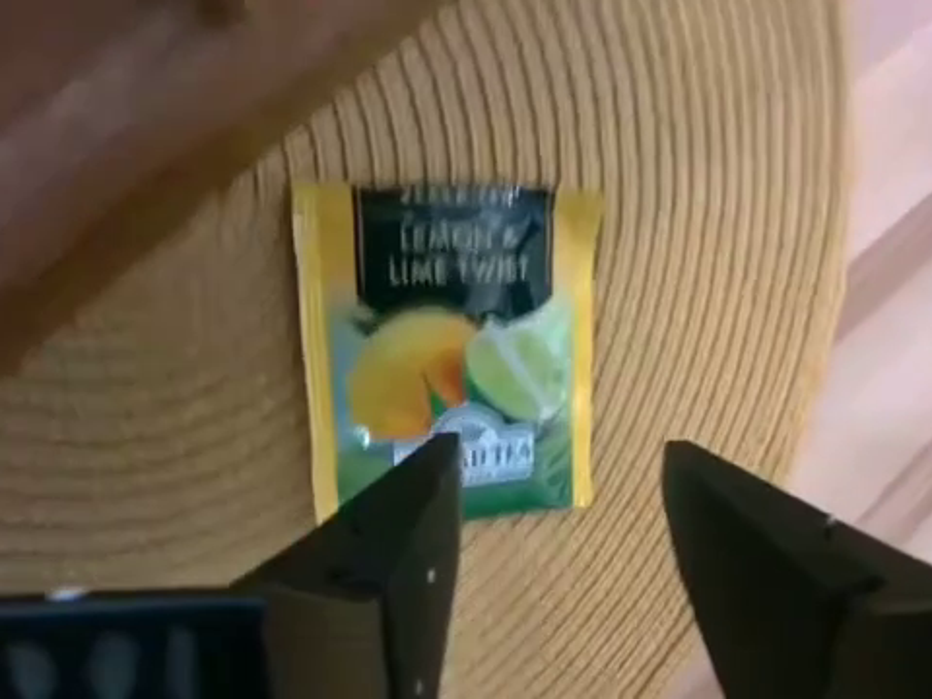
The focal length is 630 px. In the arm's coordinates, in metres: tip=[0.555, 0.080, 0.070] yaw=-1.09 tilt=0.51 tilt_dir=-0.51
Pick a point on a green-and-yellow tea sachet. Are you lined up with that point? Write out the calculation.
Green-and-yellow tea sachet: pixel (451, 350)
Where the gripper would land: (486, 427)
Error right in the image ≈ -0.008 m
Error up in the image ≈ 0.018 m
Image right, in the arm's axes = (cos(yaw), sin(yaw)) = (cos(-1.09), sin(-1.09)) = (0.462, -0.887)
Image up, in the arm's axes = (-sin(yaw), cos(yaw)) = (0.887, 0.462)
Move = error right × image right + error up × image up = -0.008 × (0.462, -0.887) + 0.018 × (0.887, 0.462) = (0.012, 0.015) m
New position = tip + move = (0.555, 0.080) + (0.012, 0.015) = (0.567, 0.095) m
Distance to move = √(0.012² + 0.015²) = 0.019 m
Lined up (within 0.02 m)? 0.019 < 0.02, so yes
